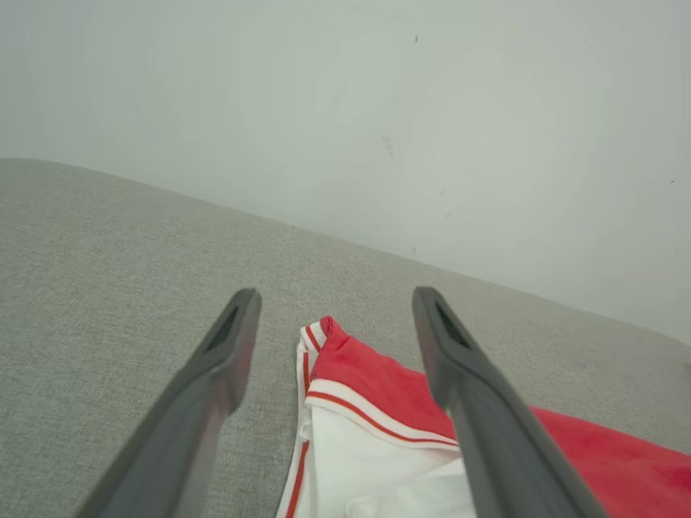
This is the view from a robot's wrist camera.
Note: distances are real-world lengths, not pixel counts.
How far is the spot at <109, 81> located from the spot at <269, 352>? -> 57.5 centimeters
Which is the more faraway one, the spot at <3, 232> or the spot at <279, 94>? -> the spot at <279, 94>
Is the spot at <109, 81> less than 100 centimeters out from the lens? (Y/N) -> Y
Pick the farther one: the spot at <120, 376> or the spot at <585, 56>. -> the spot at <585, 56>
What's the range from the camera to the spot at <483, 268>? -> 78.7 centimeters
Estimate the camera's range to the spot at <269, 352>. -> 25.1 centimeters
